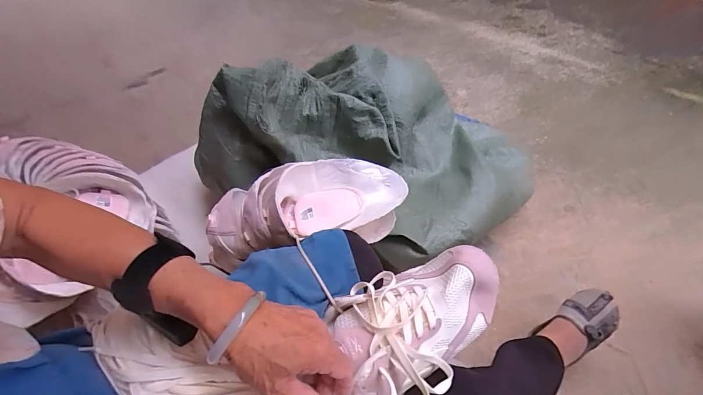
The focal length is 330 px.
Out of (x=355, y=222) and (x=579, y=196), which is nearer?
(x=355, y=222)

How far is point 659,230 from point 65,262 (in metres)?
1.228

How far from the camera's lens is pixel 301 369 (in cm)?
26.5

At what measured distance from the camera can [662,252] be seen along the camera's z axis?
846 mm

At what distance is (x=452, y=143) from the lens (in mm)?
902

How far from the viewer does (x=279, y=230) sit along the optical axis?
500 millimetres

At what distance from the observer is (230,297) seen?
27.4cm

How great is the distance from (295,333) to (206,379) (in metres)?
0.112

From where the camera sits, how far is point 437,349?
13.50 inches

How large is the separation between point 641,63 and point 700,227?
96.6 cm

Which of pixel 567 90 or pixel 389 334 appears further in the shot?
pixel 567 90

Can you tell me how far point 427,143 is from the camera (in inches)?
33.69

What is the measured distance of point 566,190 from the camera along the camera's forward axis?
3.198ft

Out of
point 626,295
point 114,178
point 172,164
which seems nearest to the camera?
point 114,178

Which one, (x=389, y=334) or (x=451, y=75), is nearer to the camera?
(x=389, y=334)

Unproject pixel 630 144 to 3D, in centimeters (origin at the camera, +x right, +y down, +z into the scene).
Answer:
(94.4, -17.8, 112.4)

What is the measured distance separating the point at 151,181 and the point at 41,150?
0.393 m

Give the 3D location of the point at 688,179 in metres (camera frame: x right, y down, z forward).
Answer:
(1.031, -0.054, 1.018)

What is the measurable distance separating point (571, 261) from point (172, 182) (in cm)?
118.6

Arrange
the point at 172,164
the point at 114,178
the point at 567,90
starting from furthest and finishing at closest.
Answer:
1. the point at 567,90
2. the point at 172,164
3. the point at 114,178

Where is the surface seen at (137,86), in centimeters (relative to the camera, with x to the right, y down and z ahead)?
(-89.4, -46.3, 139.2)

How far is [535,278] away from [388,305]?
0.613 m

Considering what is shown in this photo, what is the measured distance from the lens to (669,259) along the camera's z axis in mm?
831
